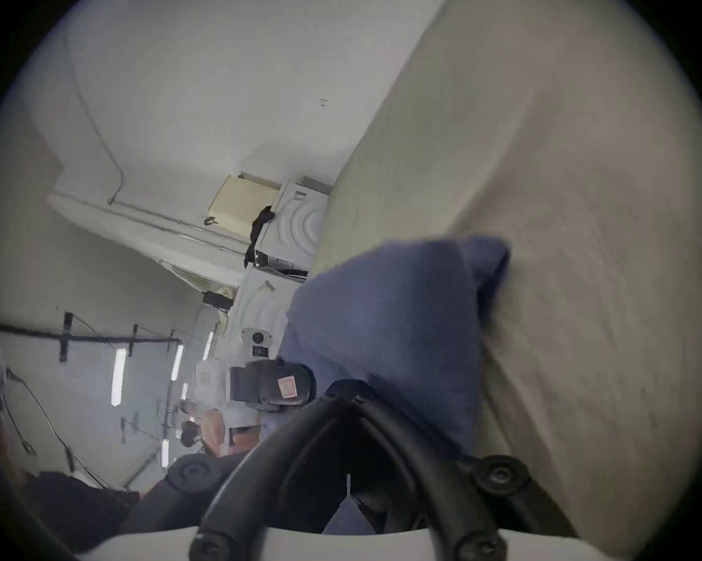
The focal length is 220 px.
(1) Is the surface at (189, 326) in front of the surface at (441, 411), as seen from the camera?
(1) No
(2) Yes
Solution: 1
(2) Can you measure the surface at (282, 272) to the surface at (230, 177)?
(1) 1.60 metres
(2) 0.92 metres
Solution: 2
(3) What's the camera depth reading for the surface at (230, 177)?
(1) 1.43 metres
(2) 0.86 metres
Solution: 1
(4) Need depth of the surface at (196, 283) from the camera.
(1) 2.52 metres
(2) 5.32 metres
(3) 3.67 metres
(4) 1.74 metres
Solution: 1
(5) distance camera the surface at (312, 336)
(1) 0.14 metres
(2) 0.08 metres
Solution: 1
